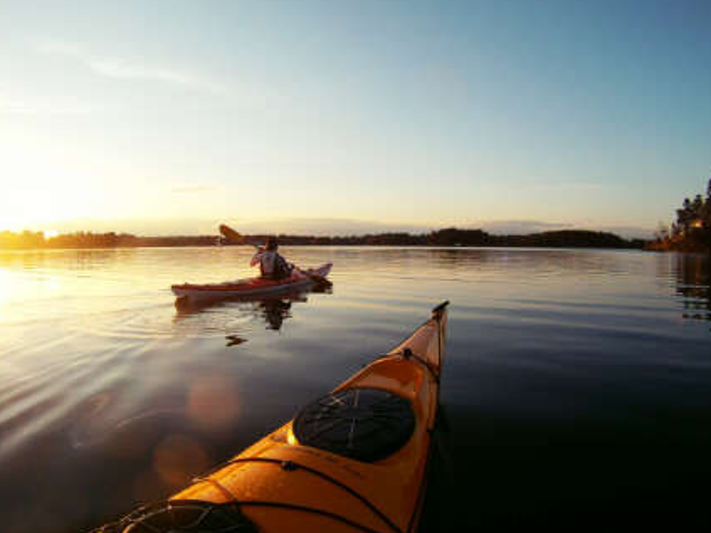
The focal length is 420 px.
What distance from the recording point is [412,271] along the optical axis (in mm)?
29941

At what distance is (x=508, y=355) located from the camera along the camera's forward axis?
28.2ft

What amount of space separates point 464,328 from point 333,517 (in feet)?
29.9

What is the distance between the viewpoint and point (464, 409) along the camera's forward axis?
586 cm

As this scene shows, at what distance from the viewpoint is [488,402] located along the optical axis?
20.1ft

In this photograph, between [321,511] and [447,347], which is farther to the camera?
[447,347]

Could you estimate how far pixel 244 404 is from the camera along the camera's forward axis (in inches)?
226

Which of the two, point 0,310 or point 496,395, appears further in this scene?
point 0,310

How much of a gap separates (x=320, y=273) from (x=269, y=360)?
13.9 meters

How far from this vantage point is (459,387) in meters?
6.73

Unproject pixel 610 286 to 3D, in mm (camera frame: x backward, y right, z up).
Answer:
(-21251, 12040, -995)

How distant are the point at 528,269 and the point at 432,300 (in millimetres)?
17954

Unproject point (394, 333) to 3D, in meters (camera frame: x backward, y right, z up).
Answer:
(-10.55, 0.92, -1.70)

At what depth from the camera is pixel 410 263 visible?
134 feet

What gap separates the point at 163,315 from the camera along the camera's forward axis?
12144 millimetres

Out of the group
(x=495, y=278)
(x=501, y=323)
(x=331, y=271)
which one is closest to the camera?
(x=501, y=323)

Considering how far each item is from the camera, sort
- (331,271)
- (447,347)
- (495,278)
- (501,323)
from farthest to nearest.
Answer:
(331,271)
(495,278)
(501,323)
(447,347)

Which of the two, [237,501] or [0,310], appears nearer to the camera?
[237,501]

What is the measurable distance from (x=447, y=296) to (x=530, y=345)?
7.68 meters

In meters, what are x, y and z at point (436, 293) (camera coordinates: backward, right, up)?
(-18.12, 3.33, -1.17)

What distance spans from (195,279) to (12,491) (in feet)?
70.4

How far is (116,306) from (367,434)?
515 inches

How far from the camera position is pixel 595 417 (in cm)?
575
